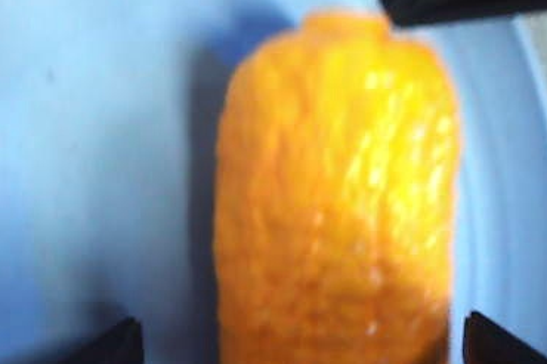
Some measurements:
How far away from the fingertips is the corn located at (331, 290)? 0.016 m, roughly.
